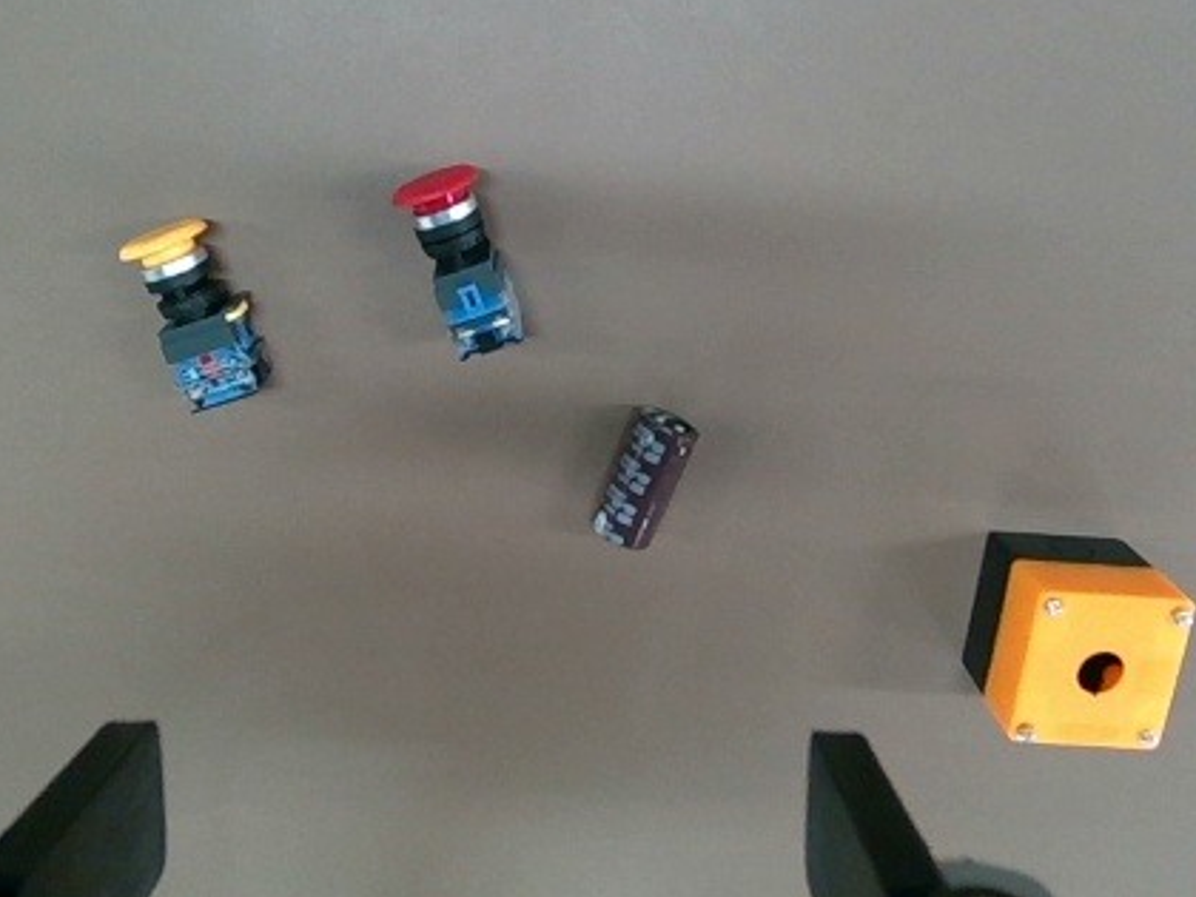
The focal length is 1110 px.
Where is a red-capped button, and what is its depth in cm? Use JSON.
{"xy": [437, 189], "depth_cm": 46.0}
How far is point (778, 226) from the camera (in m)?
0.498
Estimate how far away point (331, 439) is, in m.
0.524
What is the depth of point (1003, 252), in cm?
50.3
